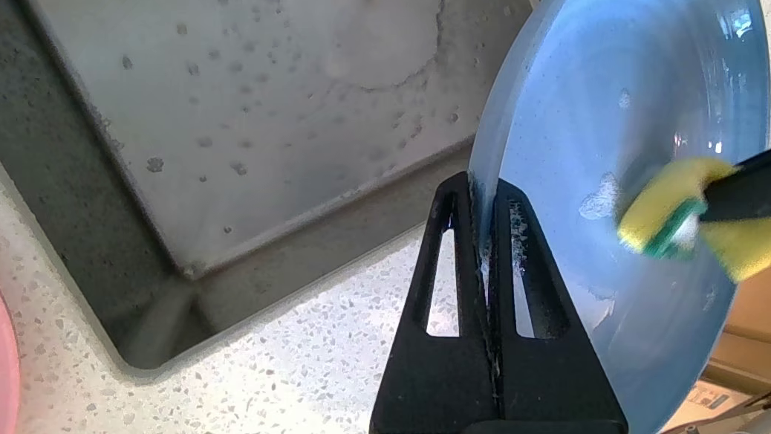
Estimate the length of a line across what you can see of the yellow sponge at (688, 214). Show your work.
True size: about 5.5 cm
Endpoints: (652, 179), (751, 275)
Size in the image = sqrt((751 - 652)^2 + (275 - 179)^2) = 138 px
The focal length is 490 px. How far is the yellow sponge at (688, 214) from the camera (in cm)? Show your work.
Depth = focal length * true size / size in the image = 490 * 5.5 / 138 = 19.5 cm
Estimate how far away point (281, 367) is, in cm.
26.9
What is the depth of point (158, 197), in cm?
43.2
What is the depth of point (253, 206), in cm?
46.2
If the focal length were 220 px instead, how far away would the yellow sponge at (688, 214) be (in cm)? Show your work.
Depth = focal length * true size / size in the image = 220 * 5.5 / 138 = 8.8 cm
